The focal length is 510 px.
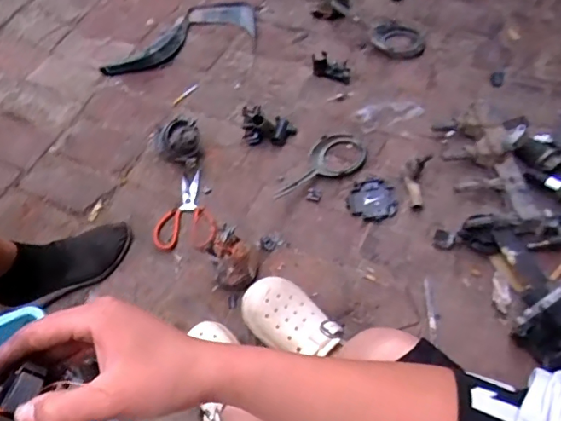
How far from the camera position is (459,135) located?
1.08 metres

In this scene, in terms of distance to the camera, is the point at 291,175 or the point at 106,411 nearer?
the point at 106,411

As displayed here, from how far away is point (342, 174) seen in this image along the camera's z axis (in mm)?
1069

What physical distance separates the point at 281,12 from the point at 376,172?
52.1cm

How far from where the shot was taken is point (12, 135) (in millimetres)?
1206

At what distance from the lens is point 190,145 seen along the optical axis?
105.3 cm

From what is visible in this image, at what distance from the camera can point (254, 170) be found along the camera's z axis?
1.06 meters

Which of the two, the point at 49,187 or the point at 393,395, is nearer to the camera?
the point at 393,395

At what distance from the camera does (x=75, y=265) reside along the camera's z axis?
0.98 metres

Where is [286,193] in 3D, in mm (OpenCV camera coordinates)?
(13, -35, 1050)

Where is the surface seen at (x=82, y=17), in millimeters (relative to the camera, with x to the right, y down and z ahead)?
(-547, -532, 1393)

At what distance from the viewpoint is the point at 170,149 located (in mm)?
1066

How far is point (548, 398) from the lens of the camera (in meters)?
0.31

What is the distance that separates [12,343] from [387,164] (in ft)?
2.89

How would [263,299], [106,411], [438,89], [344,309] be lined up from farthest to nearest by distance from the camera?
1. [438,89]
2. [344,309]
3. [263,299]
4. [106,411]

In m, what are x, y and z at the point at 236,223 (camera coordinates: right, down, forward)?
(-0.089, 0.027, 1.021)

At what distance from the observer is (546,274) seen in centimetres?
92.6

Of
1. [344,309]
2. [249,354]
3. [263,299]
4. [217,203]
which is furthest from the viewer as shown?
[217,203]

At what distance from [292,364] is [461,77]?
3.381ft

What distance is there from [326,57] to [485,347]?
720mm

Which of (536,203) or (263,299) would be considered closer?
(263,299)

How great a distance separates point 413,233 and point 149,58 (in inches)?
29.95

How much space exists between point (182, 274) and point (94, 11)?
0.84 m
